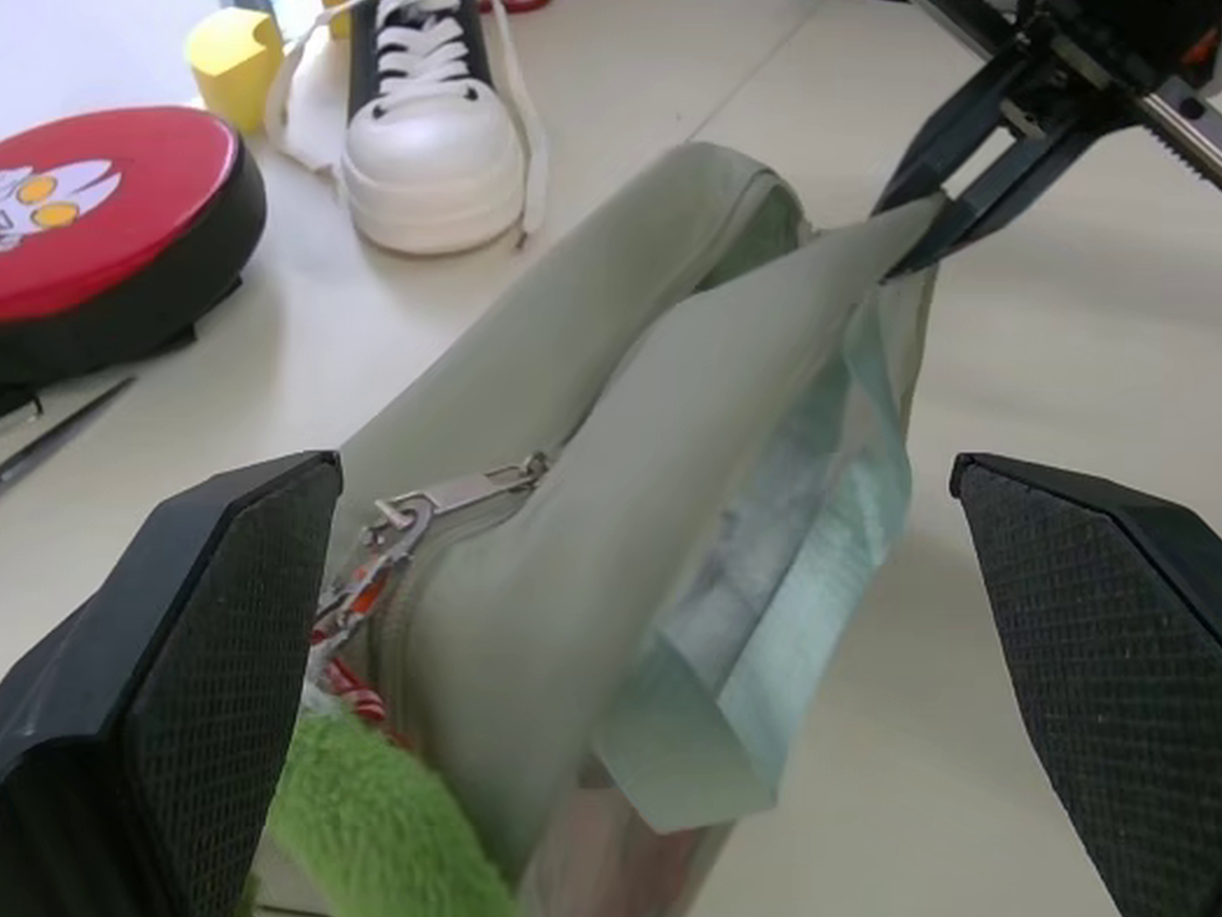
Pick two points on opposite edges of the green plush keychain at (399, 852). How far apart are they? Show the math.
Actual span: about 1.9 cm
Endpoints: (327, 898), (462, 814)
Apparent span = sqrt((462 - 327)^2 + (898 - 814)^2) = 159 px
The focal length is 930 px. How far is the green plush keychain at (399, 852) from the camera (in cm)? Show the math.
Distance = focal length * actual span / apparent span = 930 * 1.9 / 159 = 11.1 cm
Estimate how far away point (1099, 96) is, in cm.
24.8
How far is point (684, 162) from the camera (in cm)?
26.7
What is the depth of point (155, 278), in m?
0.424
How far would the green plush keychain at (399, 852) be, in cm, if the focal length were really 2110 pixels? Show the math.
Distance = focal length * actual span / apparent span = 2110 * 1.9 / 159 = 25.2 cm
